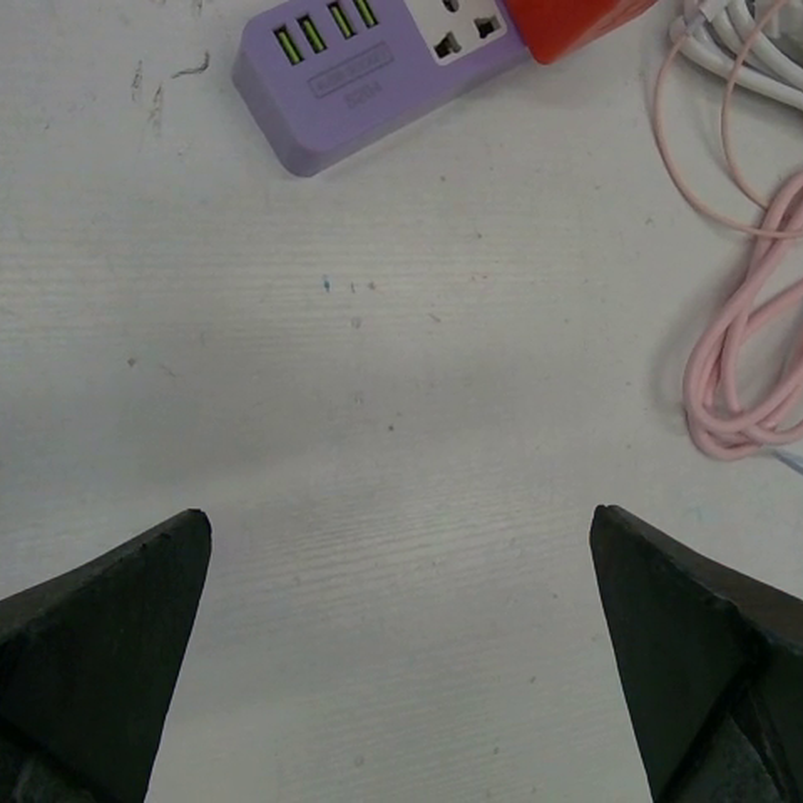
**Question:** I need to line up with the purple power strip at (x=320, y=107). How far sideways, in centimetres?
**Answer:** left 3.1

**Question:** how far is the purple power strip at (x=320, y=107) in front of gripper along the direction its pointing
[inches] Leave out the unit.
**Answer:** 5.7

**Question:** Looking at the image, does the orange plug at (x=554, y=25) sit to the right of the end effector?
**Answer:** Yes

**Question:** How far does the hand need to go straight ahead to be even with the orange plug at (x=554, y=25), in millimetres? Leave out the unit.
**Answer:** 173

